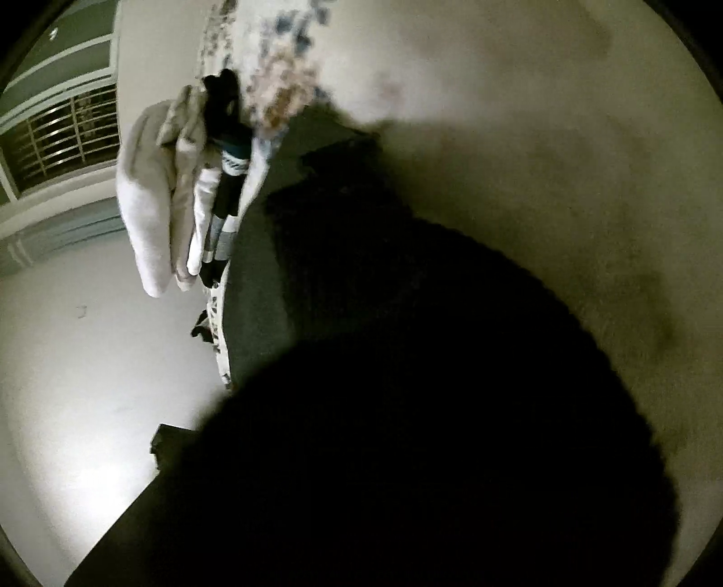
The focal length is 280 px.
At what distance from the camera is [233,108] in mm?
292

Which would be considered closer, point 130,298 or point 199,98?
point 199,98

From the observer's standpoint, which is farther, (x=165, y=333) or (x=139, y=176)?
(x=165, y=333)

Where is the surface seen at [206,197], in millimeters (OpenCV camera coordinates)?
(-218, -149, 324)

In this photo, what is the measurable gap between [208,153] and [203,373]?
2013 mm

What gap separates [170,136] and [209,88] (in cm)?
12.0

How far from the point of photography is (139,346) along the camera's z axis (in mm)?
1648

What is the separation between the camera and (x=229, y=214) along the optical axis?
357mm

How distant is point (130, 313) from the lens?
5.448 ft

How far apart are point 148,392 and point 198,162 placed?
6.909 feet

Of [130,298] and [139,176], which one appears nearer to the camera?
[139,176]

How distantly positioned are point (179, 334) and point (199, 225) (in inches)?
76.46

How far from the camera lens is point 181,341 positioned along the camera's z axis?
72.47 inches

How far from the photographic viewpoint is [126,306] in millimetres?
1649

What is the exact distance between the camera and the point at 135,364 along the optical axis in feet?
5.233

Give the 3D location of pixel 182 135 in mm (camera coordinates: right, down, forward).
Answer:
(-223, -209, 243)

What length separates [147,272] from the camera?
342 millimetres
